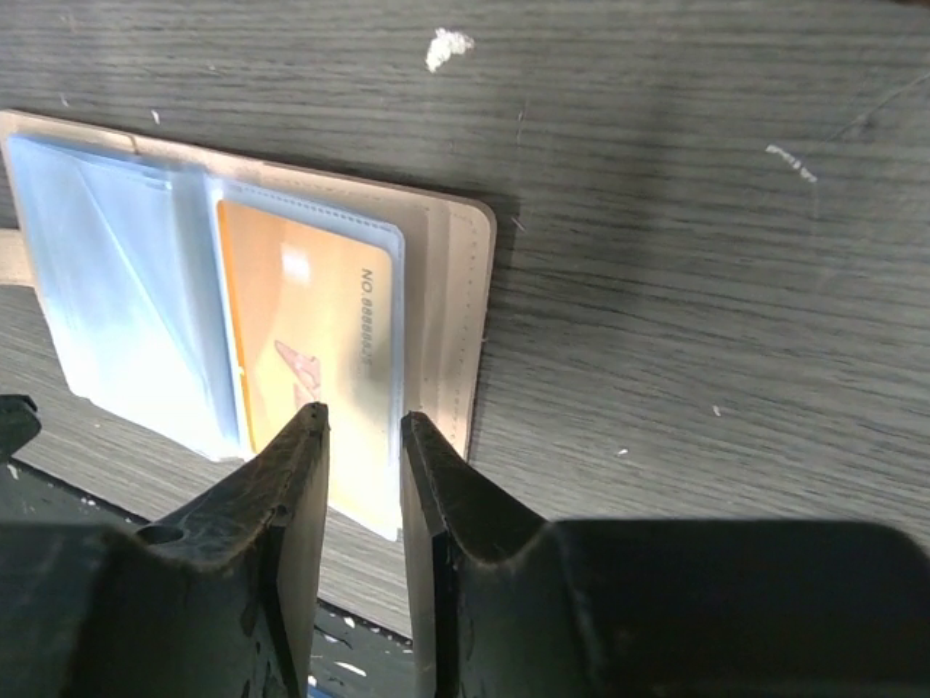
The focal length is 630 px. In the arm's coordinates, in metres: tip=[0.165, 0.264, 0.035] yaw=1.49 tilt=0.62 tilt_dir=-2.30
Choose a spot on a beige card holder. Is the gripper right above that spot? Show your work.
Beige card holder: pixel (446, 224)
Going straight down, the gripper lands at: (386, 398)
Offset right in the image ≈ 0.011 m
Offset up in the image ≈ 0.045 m
Image right, in the arm's axes = (cos(yaw), sin(yaw)) = (cos(1.49), sin(1.49)) = (0.081, 0.997)
Image up, in the arm's axes = (-sin(yaw), cos(yaw)) = (-0.997, 0.081)
Move = offset right × image right + offset up × image up = 0.011 × (0.081, 0.997) + 0.045 × (-0.997, 0.081) = (-0.044, 0.015) m
Goal = tip + move = (0.165, 0.264) + (-0.044, 0.015) = (0.121, 0.279) m
Distance to move = √((-0.044)² + 0.015²) = 0.046 m
Lined up (within 0.02 m)? 0.046 ≥ 0.02, so no
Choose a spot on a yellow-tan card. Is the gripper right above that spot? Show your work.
Yellow-tan card: pixel (310, 277)
Going straight down, the gripper lands at: (386, 398)
Offset right in the image ≈ -0.021 m
Offset up in the image ≈ 0.028 m
Image right, in the arm's axes = (cos(yaw), sin(yaw)) = (cos(1.49), sin(1.49)) = (0.081, 0.997)
Image up, in the arm's axes = (-sin(yaw), cos(yaw)) = (-0.997, 0.081)
Move = offset right × image right + offset up × image up = -0.021 × (0.081, 0.997) + 0.028 × (-0.997, 0.081) = (-0.030, -0.019) m
Goal = tip + move = (0.165, 0.264) + (-0.030, -0.019) = (0.135, 0.245) m
Distance to move = √((-0.030)² + (-0.019)²) = 0.036 m
Lined up (within 0.02 m)? 0.036 ≥ 0.02, so no
